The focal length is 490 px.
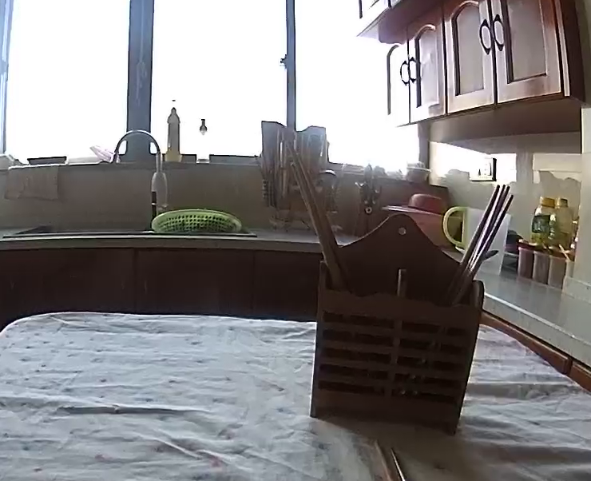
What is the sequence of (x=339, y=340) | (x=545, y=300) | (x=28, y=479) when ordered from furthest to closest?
1. (x=545, y=300)
2. (x=339, y=340)
3. (x=28, y=479)

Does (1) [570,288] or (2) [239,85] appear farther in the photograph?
(2) [239,85]

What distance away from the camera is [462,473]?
0.376m

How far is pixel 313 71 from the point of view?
6.688ft

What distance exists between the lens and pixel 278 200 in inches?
75.17

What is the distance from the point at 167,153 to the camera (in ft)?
6.174

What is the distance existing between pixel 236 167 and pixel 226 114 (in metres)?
0.231

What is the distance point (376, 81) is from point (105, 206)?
1.226 meters

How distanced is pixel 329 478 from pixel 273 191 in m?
1.605

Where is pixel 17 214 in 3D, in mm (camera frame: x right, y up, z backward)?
(-1032, 136, -1714)

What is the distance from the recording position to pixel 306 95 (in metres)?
2.039

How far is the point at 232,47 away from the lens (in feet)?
6.521

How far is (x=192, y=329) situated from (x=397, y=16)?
70.22 inches

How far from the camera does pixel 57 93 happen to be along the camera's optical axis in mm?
1922

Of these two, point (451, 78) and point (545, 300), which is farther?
point (451, 78)

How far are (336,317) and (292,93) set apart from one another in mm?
1705

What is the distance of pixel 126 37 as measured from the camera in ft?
6.402

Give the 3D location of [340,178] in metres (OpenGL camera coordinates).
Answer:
(0.177, 0.239, -1.932)

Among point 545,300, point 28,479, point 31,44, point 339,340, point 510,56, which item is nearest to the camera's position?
point 28,479

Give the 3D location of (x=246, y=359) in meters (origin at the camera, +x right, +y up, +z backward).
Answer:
(-0.059, -0.145, -0.606)

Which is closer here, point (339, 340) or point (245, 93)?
point (339, 340)

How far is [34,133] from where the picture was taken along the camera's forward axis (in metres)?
1.912

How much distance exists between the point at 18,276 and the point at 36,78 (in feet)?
3.544
